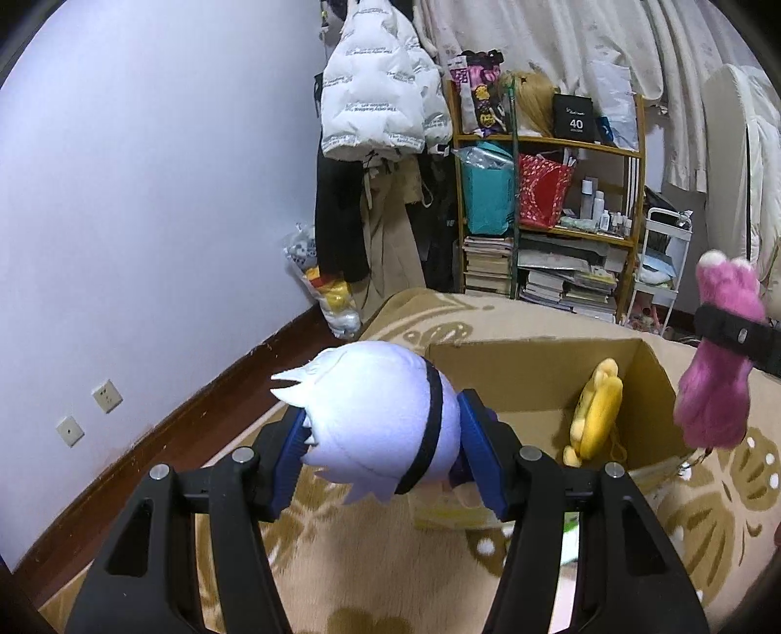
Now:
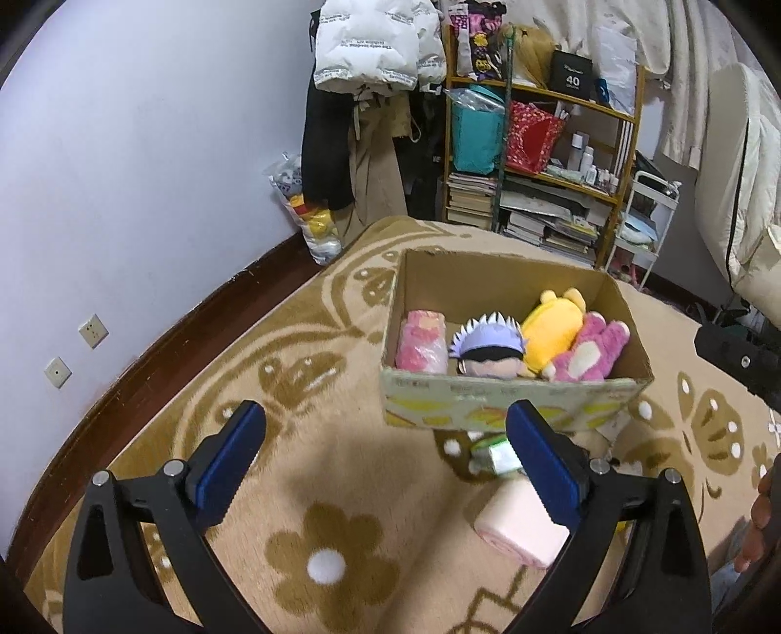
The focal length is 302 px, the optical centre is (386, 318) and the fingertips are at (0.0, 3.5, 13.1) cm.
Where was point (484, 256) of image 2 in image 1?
[514, 343]
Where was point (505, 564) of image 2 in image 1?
out of view
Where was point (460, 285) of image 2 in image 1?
[491, 374]
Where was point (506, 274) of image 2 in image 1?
[539, 359]
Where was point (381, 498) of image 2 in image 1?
[410, 600]
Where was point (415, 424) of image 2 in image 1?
[445, 526]
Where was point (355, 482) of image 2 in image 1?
[382, 585]
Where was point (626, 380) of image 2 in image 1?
[672, 458]
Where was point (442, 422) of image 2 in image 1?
[476, 522]
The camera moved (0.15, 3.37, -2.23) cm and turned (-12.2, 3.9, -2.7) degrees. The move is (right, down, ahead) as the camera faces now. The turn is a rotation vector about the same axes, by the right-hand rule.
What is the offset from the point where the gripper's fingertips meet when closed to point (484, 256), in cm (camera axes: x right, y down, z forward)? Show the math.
Same point in image 1: (514, 343)
Lens distortion: too large to triangulate
Depth ≈ 28.5 cm
Right of the camera ≈ 9.8 cm
Down from the camera ≈ -6.2 cm
From the fingertips = (right, down, depth) - fingertips = (9.8, -6.2, 28.5) - (0.0, 3.5, 13.1) = (9.8, -9.7, 15.4) cm
If I closed now, would that point be between the fingertips? no
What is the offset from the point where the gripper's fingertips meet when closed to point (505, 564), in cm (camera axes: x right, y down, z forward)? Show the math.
Same point in image 1: out of view, so can't triangulate
Depth ≈ 17.8 cm
Right of the camera ≈ 10.3 cm
Down from the camera ≈ 21.2 cm
From the fingertips = (right, down, depth) - fingertips = (10.3, 21.2, 17.8) - (0.0, 3.5, 13.1) = (10.3, 17.7, 4.7) cm
If I closed now, would that point be between the fingertips? no
